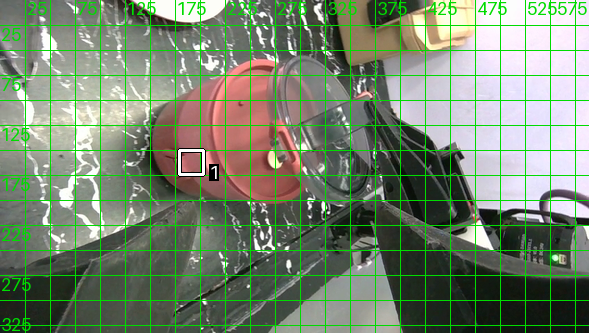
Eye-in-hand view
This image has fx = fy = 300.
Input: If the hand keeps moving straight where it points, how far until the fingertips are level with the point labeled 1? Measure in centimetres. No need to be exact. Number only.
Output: 11
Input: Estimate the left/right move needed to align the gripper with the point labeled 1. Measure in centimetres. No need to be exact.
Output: 9 left
